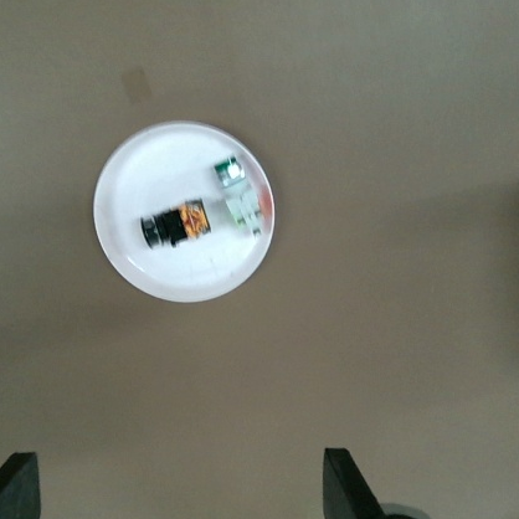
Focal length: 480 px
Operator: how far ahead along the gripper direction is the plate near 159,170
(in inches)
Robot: 13.6 in
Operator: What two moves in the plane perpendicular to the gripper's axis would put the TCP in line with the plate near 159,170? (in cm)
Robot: left 4.7 cm, up 14.3 cm
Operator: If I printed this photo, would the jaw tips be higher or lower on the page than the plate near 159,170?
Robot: lower
